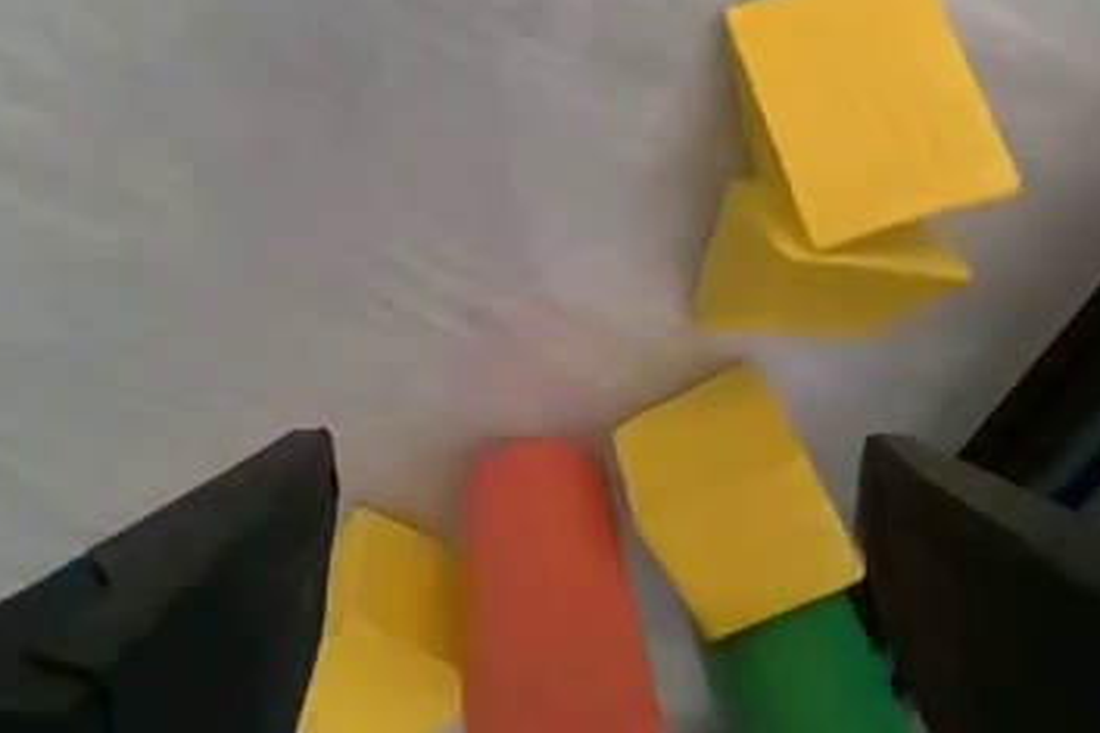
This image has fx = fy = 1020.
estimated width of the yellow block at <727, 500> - 3.0cm
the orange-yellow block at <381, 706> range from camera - 18.4cm
